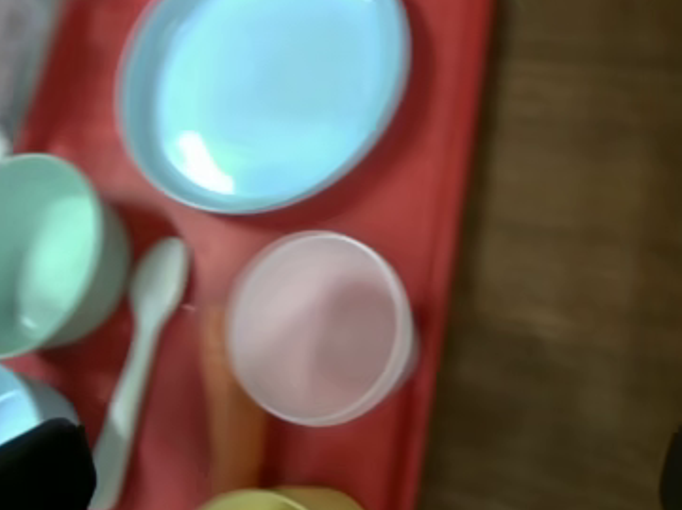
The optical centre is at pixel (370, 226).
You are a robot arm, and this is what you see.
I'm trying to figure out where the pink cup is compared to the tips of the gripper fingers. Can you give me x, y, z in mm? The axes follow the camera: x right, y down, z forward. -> -24, 29, 229
